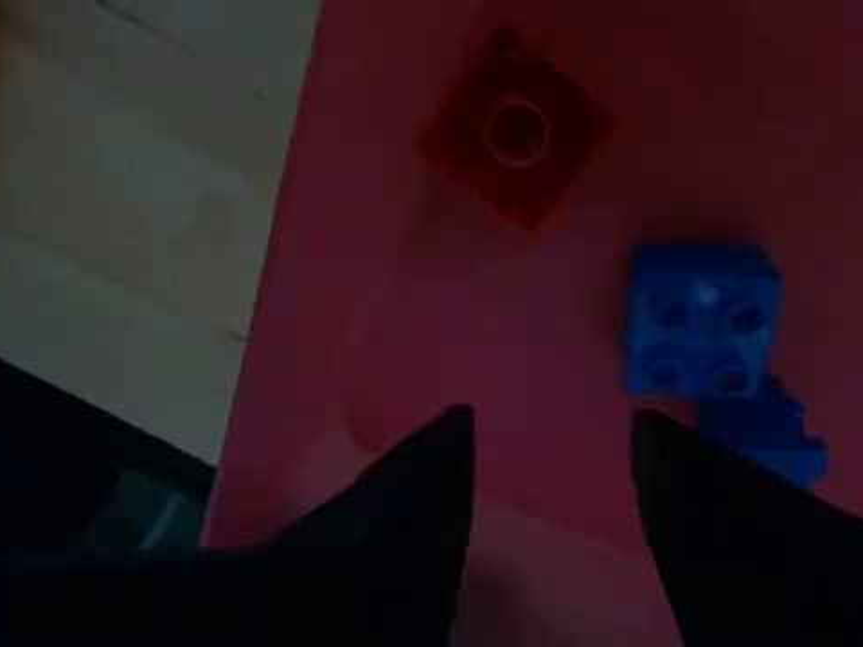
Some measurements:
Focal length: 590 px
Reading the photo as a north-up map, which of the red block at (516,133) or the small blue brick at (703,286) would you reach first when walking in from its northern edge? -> the red block
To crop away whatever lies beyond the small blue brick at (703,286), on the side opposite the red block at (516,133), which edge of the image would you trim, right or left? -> right
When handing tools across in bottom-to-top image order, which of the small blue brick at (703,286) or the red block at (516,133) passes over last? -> the red block
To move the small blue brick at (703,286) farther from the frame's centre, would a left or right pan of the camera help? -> left
